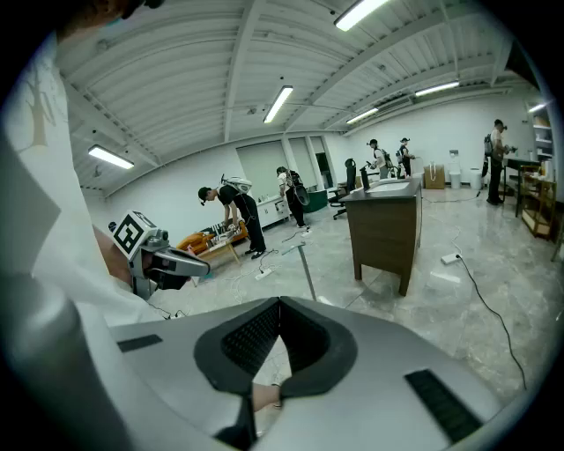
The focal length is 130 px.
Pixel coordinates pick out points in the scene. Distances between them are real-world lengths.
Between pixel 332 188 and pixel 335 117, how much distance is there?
8.575 feet

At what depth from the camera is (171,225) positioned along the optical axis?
9.343 ft

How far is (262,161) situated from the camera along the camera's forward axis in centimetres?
376.9

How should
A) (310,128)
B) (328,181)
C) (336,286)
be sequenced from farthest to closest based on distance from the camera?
(328,181), (310,128), (336,286)

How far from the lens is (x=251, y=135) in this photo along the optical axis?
10.741 ft

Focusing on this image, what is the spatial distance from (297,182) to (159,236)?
2.820 metres

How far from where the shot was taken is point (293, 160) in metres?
4.099

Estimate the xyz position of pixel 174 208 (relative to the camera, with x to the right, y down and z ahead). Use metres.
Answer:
(-2.740, -0.578, 2.853)

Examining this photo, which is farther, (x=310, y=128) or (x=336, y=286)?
(x=310, y=128)

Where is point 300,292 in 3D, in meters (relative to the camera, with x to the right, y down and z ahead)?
(0.170, 0.591, 1.198)

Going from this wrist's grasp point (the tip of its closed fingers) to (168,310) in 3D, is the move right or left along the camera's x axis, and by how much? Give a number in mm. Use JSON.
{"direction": "left", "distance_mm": 1592}

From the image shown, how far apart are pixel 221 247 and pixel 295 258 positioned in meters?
1.143

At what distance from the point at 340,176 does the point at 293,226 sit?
343.3cm

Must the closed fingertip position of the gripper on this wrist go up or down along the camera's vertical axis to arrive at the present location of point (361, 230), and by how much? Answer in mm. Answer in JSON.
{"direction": "up", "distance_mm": 57}

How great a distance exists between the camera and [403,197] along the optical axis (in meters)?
0.543

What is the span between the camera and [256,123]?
299.8 cm

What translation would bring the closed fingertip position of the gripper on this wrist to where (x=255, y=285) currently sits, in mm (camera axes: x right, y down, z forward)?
(-315, 601, 1399)

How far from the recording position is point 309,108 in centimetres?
260.3

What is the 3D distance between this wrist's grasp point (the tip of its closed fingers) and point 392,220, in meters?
0.882

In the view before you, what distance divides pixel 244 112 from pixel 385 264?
3.630 meters

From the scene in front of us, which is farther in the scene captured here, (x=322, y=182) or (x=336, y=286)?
(x=322, y=182)

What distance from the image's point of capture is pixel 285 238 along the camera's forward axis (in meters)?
2.635

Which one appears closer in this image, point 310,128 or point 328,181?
point 310,128

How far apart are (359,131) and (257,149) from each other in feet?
13.621

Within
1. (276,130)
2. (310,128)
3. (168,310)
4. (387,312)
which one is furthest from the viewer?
(310,128)

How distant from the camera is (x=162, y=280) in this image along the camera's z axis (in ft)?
0.703

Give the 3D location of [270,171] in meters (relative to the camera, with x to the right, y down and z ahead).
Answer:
(-0.373, -1.840, 3.904)
